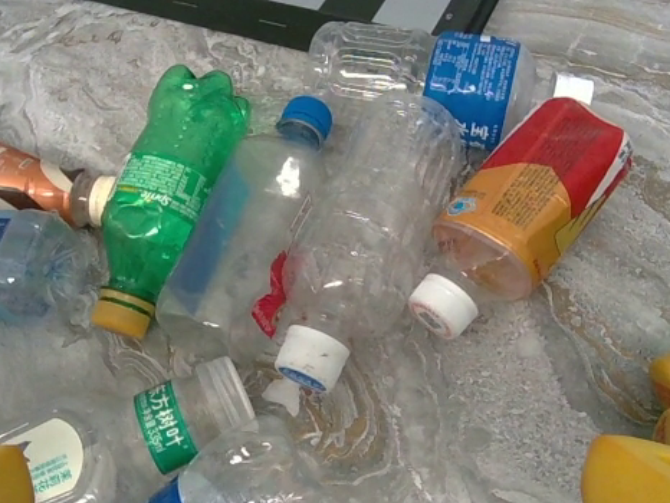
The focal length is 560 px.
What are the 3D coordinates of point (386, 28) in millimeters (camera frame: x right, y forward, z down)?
(31, 344, -136)

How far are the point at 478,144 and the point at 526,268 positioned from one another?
9.3 centimetres

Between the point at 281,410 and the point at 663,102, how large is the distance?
0.30m

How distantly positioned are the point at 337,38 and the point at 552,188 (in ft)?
0.52

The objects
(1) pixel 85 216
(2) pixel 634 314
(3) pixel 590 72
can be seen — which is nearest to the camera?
(2) pixel 634 314

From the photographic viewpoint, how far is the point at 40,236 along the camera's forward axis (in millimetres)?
292

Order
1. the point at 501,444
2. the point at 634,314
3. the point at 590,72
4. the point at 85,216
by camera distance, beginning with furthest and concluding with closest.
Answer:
1. the point at 590,72
2. the point at 85,216
3. the point at 634,314
4. the point at 501,444

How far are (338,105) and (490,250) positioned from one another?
13.5 centimetres

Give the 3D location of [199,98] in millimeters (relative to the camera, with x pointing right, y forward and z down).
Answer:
(-79, 320, -88)

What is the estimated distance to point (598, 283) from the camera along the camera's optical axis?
0.999ft

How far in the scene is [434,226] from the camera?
28.3cm

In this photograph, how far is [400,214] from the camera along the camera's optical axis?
0.28 meters

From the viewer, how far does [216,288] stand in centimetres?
26.9

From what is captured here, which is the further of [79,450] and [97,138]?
[97,138]

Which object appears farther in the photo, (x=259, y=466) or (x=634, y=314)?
(x=634, y=314)

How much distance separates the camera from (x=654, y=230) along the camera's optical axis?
1.040 feet

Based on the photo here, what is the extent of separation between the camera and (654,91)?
14.49 inches

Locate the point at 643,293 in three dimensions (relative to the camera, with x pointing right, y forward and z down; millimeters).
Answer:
(160, 299, 22)

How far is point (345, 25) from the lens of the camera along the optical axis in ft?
1.14

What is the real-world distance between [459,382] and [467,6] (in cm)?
24.0

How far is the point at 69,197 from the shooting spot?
0.33 metres

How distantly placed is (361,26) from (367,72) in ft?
0.12
